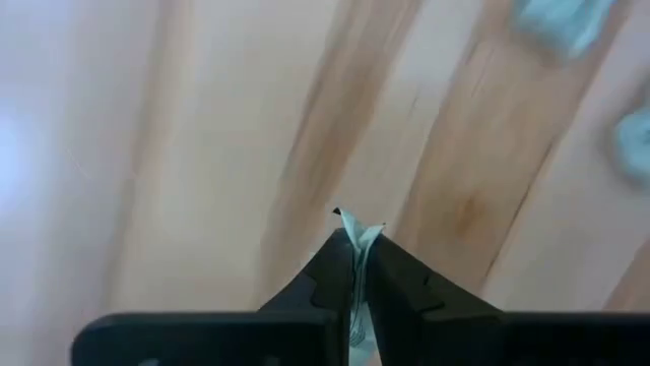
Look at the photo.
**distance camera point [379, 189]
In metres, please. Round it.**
0.12 metres

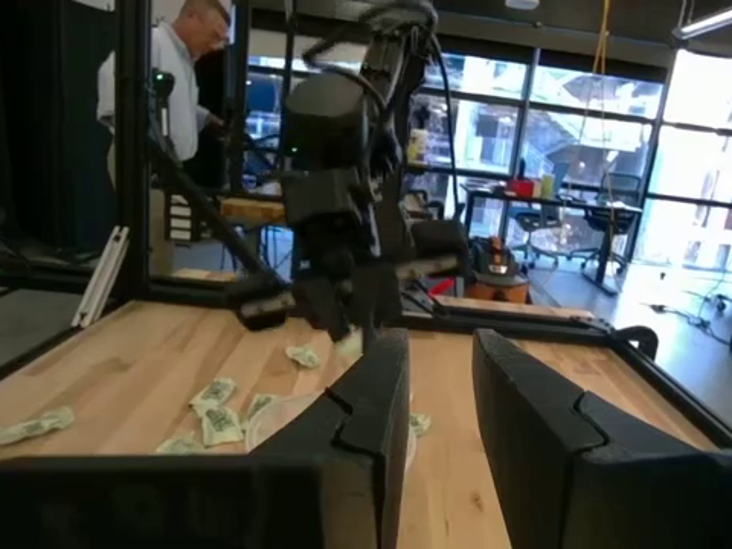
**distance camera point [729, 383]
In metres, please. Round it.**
2.63 metres

